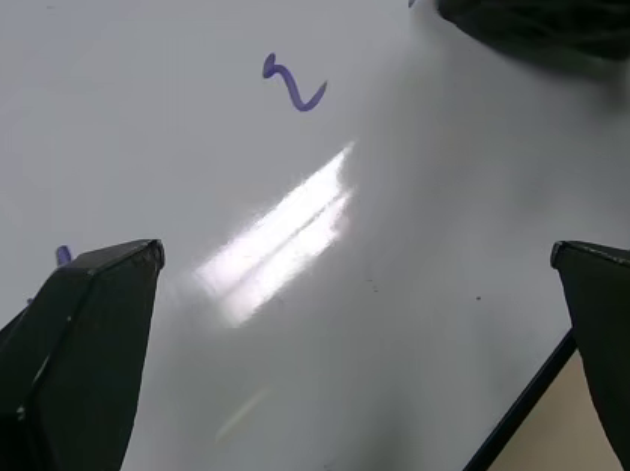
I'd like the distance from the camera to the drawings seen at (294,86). 17.8 cm.
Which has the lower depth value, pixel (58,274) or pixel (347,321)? Pixel (58,274).
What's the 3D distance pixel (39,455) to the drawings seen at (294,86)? 13.7 cm.
